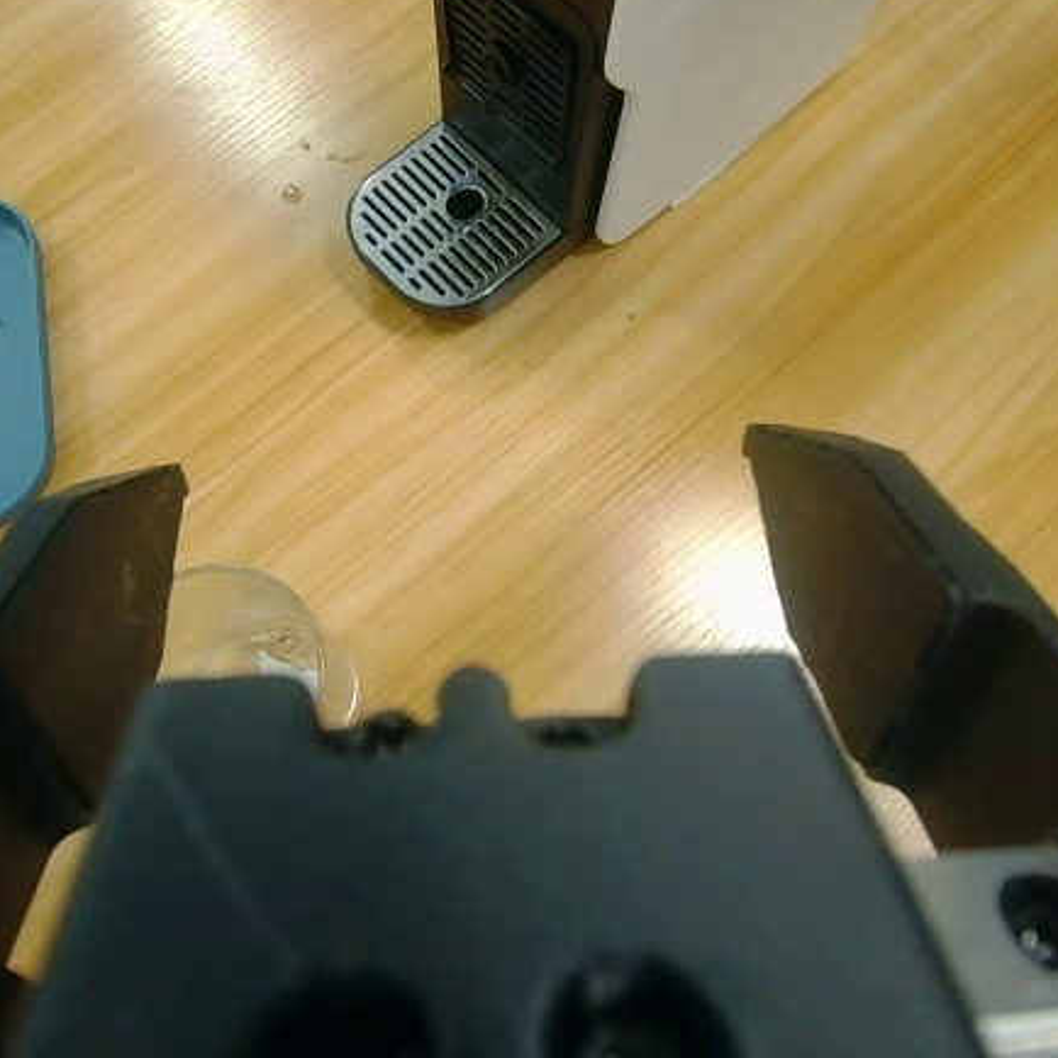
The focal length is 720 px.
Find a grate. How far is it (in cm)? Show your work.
Position in the image: (442, 227)
Opposite edges: (390, 284), (497, 170)
Size in pixels = √((497 - 390)² + (284 - 170)²) = 156 px
Actual size ≈ 7.5 cm
Depth = focal length × actual size / size in pixels = 720 × 7.5 / 156 = 34.6 cm
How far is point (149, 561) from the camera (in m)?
0.11
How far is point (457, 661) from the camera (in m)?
0.30
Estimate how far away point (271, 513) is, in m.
0.32
